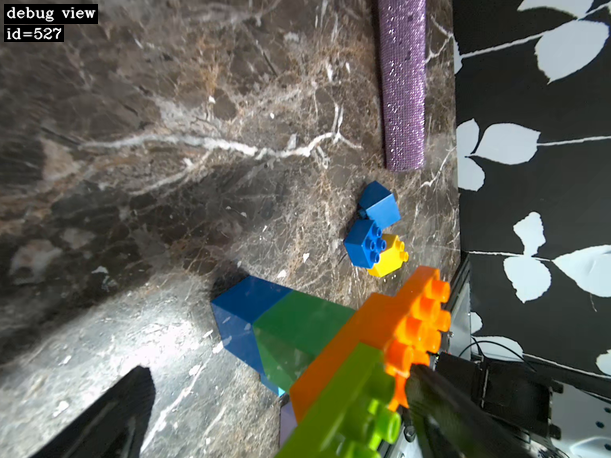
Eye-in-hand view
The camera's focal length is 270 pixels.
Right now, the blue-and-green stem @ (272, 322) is 34 mm from the gripper tips.
